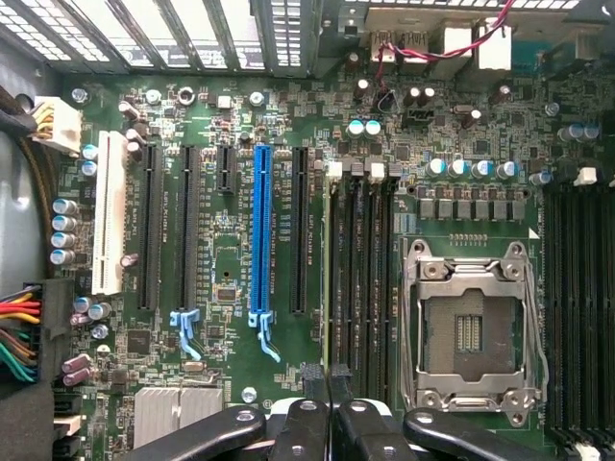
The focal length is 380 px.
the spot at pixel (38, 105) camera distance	18.5 cm
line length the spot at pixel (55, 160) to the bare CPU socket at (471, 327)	24.7 cm
